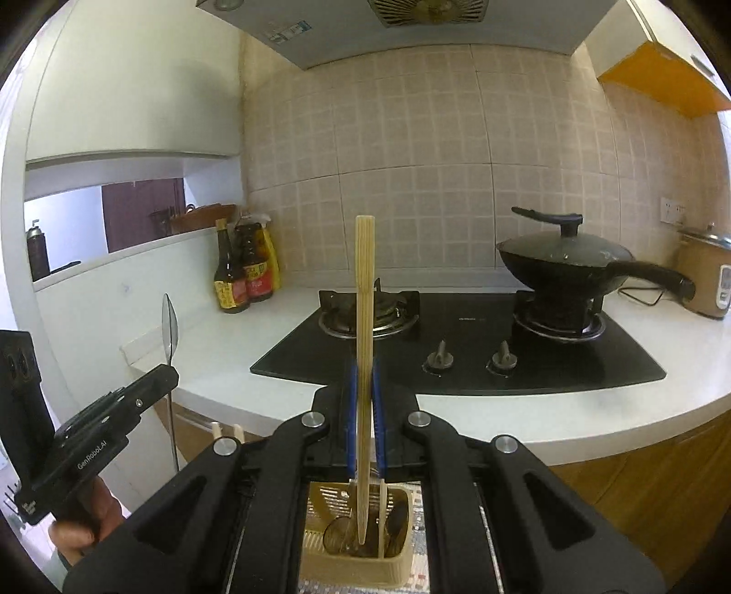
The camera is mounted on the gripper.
Quick one: depth of point (414, 203) in centimetres? Return JSON.

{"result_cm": 76.8}

Depth reading at point (215, 294) in centimetres? Return JSON.

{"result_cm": 77.8}

If I drew a straight line from point (414, 203) to point (401, 501), how long would it be in centimetres? Return JSON.

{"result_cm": 73.8}

